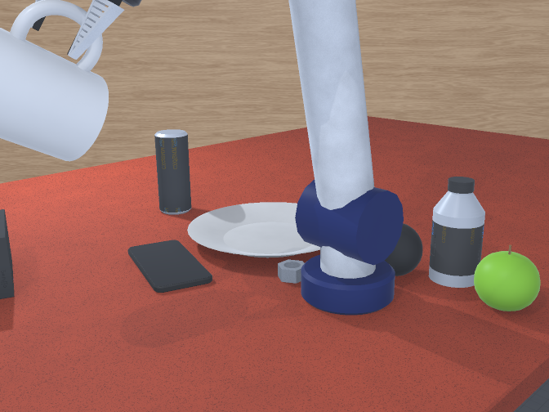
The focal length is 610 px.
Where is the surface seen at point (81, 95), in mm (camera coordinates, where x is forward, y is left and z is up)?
(417, 132, 75)

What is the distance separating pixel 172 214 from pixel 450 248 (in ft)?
1.565

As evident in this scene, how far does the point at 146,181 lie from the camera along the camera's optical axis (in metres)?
1.217

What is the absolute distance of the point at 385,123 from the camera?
185.2cm

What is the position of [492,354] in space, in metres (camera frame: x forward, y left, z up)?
(0.583, -0.208, -0.141)

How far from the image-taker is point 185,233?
922 mm

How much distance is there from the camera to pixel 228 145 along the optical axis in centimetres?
156.4

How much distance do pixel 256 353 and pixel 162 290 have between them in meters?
0.180

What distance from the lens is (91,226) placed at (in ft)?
3.147

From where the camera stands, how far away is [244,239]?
0.880 metres

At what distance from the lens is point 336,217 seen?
25.37 inches

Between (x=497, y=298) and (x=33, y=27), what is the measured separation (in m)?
0.510

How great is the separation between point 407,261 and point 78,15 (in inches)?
18.59

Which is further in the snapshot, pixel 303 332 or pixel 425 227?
pixel 425 227

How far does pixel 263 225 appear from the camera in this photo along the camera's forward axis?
94.2 centimetres

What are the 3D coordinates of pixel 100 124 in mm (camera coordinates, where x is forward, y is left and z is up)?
(430, 122, 57)

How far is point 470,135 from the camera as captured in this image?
1.660m

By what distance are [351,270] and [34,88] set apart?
0.392 meters

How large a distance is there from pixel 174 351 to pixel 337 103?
0.289m
